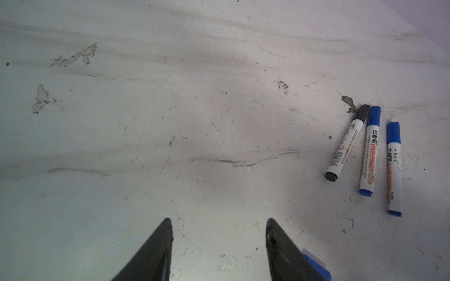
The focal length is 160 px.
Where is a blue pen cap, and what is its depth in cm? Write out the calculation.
Pixel: (394, 125)
Endpoints: (392, 122), (394, 142)
Apparent size = √((394 - 392)² + (142 - 122)²) = 20 px
Real size ≈ 3.2 cm
Depth = focal length × real size / apparent size = 160 × 3.2 / 20 = 25.6 cm
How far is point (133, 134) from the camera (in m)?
0.168
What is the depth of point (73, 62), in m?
0.169
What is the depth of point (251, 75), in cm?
22.0
